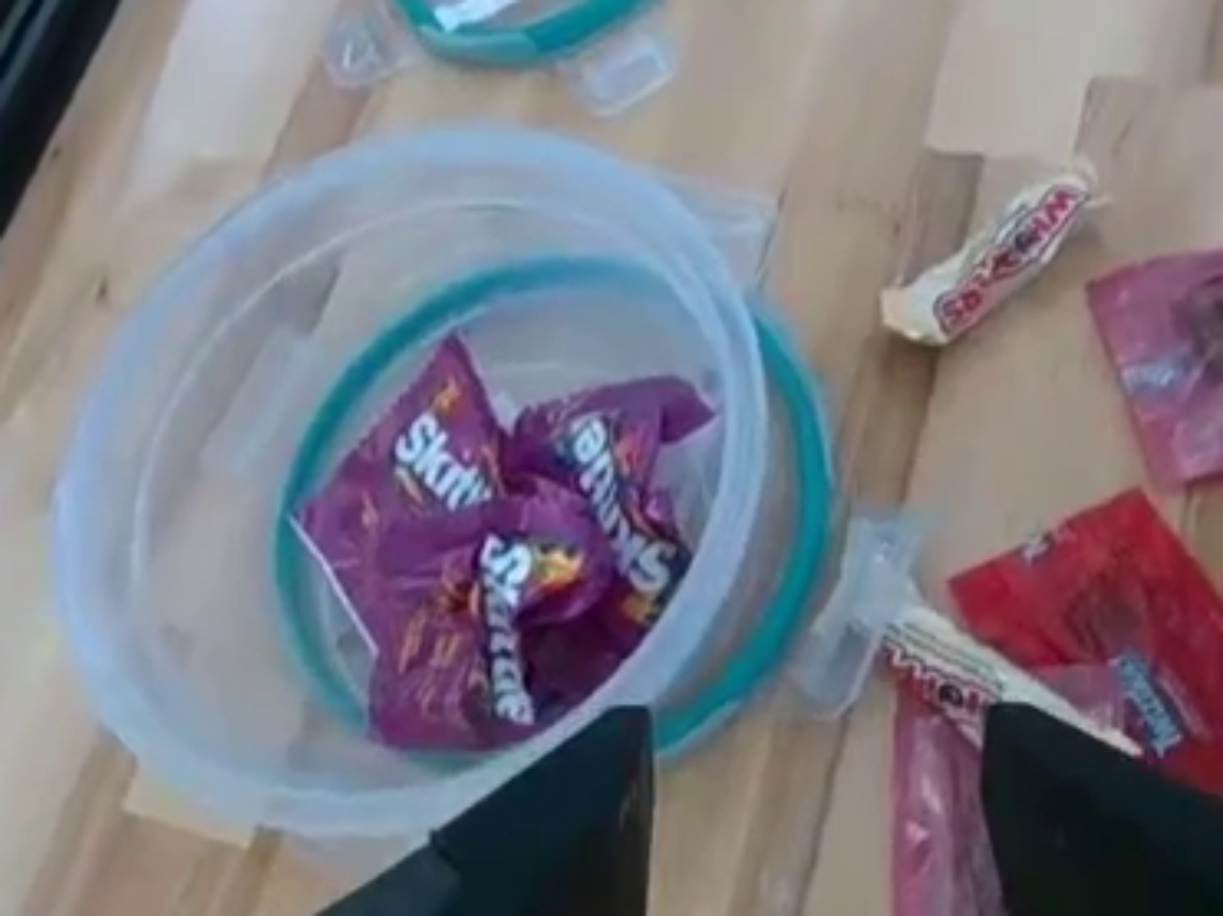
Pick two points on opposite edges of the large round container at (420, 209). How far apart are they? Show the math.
Real span ≈ 17.5 cm
Opposite edges: (73, 640), (746, 312)
Span in the image = √((746 − 73)² + (640 − 312)²) = 749 px
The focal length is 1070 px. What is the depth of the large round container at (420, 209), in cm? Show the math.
Depth = focal length × real span / span in the image = 1070 × 17.5 / 749 = 25.0 cm
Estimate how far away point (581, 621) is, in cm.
25.7
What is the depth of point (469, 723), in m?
0.263
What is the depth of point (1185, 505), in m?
0.279
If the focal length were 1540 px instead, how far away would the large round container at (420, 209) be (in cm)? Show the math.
Depth = focal length × real span / span in the image = 1540 × 17.5 / 749 = 36.0 cm
